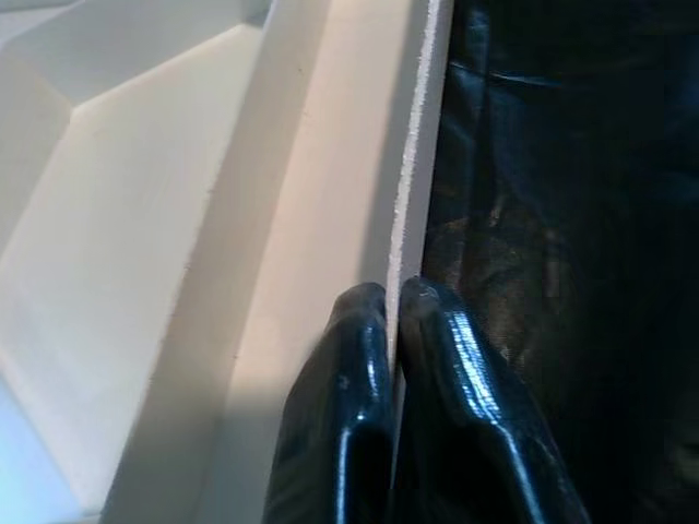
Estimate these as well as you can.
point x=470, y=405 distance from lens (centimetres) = 6.1
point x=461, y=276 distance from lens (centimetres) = 12.9
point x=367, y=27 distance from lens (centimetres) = 18.2
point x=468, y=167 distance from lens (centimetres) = 14.2
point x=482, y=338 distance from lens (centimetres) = 7.0
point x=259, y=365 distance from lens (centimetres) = 13.5
